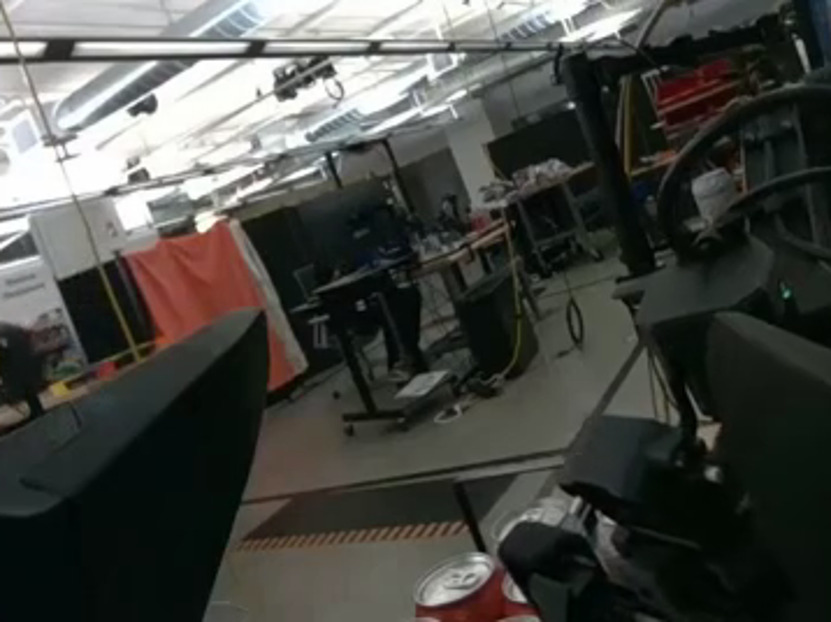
Q1. If the gripper moves 0.1m in the direction it points, is it still short of the red can near (465, 586), or not?
A1. Yes

Q2. in the cam frame, jaws up or down toward the red can near (465, 586)
A2. Down, in its own frame.

